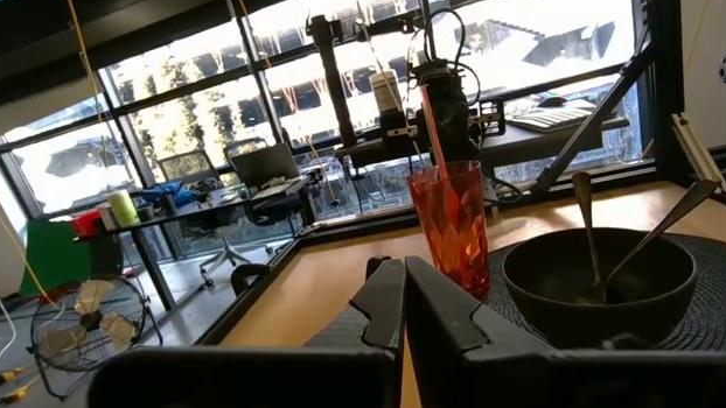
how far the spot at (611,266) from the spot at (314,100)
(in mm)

3209 millimeters.

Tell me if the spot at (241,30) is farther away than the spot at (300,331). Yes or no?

Yes.

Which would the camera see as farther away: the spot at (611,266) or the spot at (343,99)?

The spot at (343,99).

